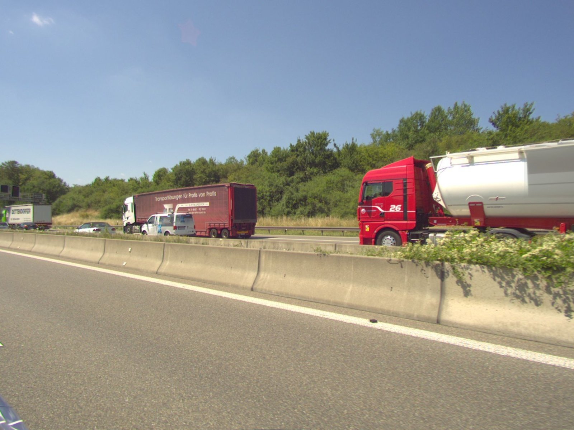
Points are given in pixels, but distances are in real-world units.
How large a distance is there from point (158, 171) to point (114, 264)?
72.2 metres

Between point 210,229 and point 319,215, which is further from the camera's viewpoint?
point 319,215

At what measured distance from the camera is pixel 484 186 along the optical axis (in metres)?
12.3

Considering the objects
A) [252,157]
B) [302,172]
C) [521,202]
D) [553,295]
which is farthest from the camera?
[252,157]

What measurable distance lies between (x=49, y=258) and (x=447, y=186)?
1650cm

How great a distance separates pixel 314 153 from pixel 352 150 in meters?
5.18

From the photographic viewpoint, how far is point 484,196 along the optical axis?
1238 centimetres

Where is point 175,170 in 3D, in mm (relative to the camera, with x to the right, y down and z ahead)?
(-22375, -8812, 70815)

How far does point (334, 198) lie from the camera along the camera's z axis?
40453 mm

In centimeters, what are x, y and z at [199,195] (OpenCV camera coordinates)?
(-701, -149, 2817)

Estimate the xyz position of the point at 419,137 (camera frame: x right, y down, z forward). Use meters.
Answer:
(20.45, -11.80, 56.56)

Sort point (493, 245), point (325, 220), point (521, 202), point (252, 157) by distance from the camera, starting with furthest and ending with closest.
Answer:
1. point (252, 157)
2. point (325, 220)
3. point (521, 202)
4. point (493, 245)

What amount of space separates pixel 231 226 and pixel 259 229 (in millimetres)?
2454

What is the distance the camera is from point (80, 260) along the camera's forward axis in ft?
40.2

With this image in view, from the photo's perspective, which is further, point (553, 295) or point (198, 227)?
point (198, 227)

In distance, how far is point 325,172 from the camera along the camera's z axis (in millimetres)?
48463

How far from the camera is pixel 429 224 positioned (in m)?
13.5

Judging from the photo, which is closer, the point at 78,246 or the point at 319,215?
the point at 78,246

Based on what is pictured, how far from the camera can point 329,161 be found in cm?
4867

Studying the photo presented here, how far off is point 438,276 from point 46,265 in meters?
11.8

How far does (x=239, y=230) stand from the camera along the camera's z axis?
2559cm

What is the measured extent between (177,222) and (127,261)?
1347 cm

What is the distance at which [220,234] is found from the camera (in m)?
26.9
